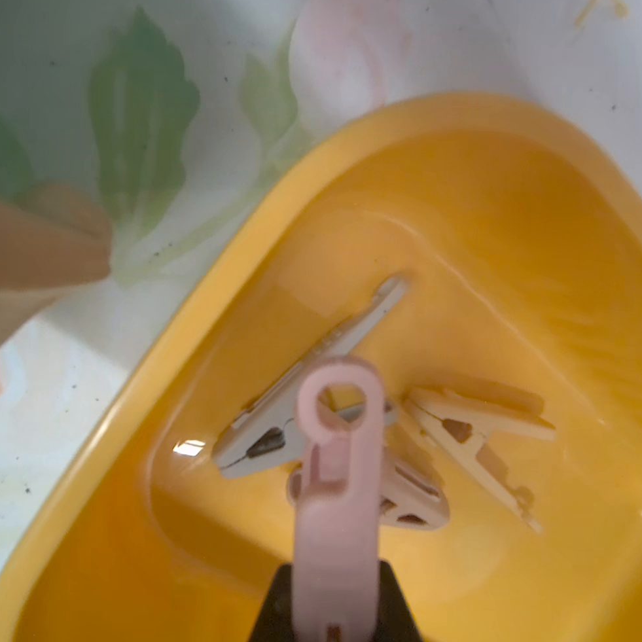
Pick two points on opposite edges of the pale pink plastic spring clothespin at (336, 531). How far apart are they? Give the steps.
True size ~ 1.4 cm
Opposite edges: (295, 530), (378, 532)
Apparent size = sqrt((378 - 295)**2 + (532 - 530)**2) = 83 px
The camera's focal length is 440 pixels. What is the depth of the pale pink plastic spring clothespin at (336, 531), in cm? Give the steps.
Distance from the camera = focal length * true size / apparent size = 440 * 1.4 / 83 = 7.4 cm
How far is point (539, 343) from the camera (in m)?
0.16
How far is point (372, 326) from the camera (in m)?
0.14
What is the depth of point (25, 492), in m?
0.14
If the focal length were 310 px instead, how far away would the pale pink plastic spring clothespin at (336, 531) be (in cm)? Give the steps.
Distance from the camera = focal length * true size / apparent size = 310 * 1.4 / 83 = 5.2 cm
